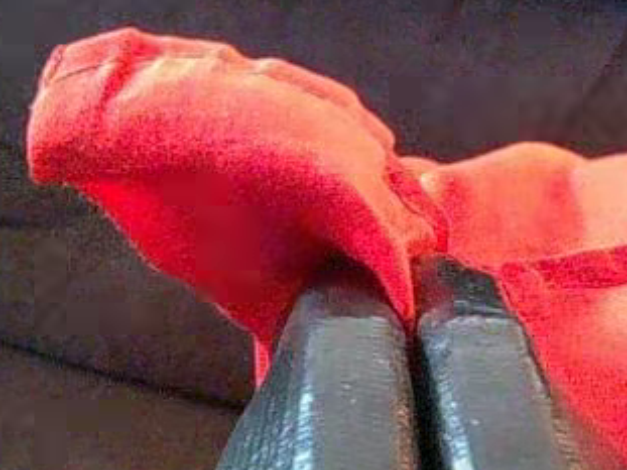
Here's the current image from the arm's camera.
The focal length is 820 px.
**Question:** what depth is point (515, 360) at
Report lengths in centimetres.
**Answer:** I'd estimate 6.6 centimetres.

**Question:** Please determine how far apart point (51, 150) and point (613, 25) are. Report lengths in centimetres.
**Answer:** Just about 41.1 centimetres.

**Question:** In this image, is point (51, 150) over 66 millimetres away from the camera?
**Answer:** yes

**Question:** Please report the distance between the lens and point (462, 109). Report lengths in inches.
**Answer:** Maybe 18.0 inches.

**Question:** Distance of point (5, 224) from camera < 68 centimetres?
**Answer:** yes

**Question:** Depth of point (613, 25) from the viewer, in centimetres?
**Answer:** 43.9 centimetres, roughly.

